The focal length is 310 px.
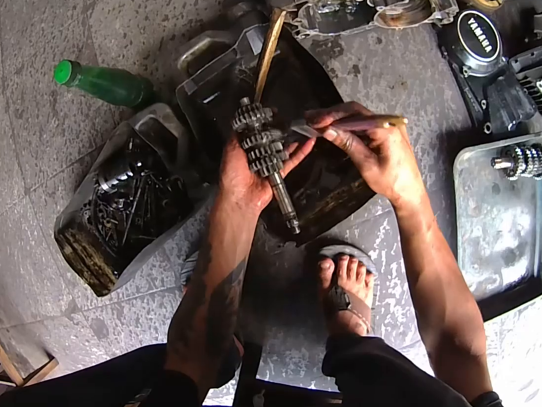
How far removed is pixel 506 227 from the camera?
47.3 centimetres

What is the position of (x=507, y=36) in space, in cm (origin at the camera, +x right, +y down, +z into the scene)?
(48.3, -33.0, 40.3)

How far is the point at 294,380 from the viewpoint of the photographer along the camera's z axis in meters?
0.56

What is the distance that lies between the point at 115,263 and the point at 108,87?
1.049 feet

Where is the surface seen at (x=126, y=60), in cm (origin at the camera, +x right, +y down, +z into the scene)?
(-26.5, -25.9, 46.7)

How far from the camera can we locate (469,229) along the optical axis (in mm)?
480

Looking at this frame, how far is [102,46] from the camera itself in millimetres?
463

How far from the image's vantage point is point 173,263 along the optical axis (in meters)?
0.53

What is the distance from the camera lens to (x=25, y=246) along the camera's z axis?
553 mm

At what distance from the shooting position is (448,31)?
0.40 m

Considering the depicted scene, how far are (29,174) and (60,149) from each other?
0.391ft

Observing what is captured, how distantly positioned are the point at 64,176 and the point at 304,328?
1.850 feet

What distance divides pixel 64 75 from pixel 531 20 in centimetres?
83.3

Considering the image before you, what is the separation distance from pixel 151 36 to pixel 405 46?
45.1cm

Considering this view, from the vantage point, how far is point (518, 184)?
0.46 meters

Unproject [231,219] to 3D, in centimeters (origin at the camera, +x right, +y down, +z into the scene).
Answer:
(-4.5, 1.9, 34.7)

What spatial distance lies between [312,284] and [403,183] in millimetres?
294

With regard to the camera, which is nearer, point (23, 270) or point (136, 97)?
point (136, 97)

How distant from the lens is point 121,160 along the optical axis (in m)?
0.44
